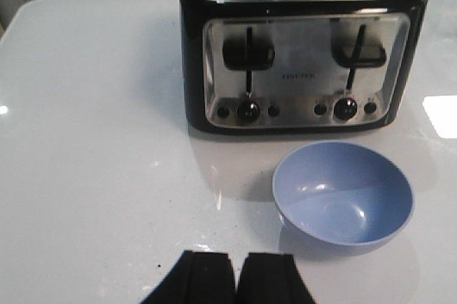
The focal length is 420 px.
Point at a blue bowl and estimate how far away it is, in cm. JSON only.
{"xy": [343, 196], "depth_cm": 46.5}
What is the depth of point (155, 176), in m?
0.497
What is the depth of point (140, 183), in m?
0.489
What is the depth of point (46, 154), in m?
0.522
